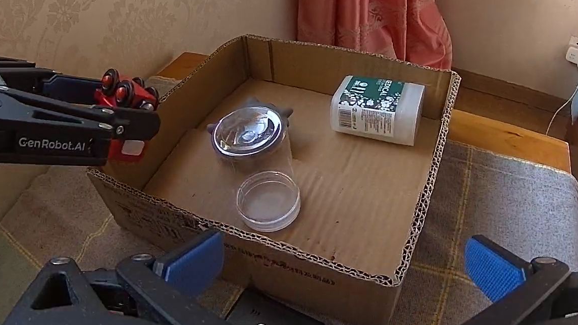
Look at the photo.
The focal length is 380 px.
[request] To move the cardboard box at [429, 186] toward the middle of the image, do I slide it left or right?
[reply] left
[request] Suppose a camera move to centre the red toy car is too large. Which side of centre will the red toy car end up on, right or left?
[reply] right
[request] To drop the red toy car out of the shot soonest, which way should the camera pan, left or right?
[reply] right
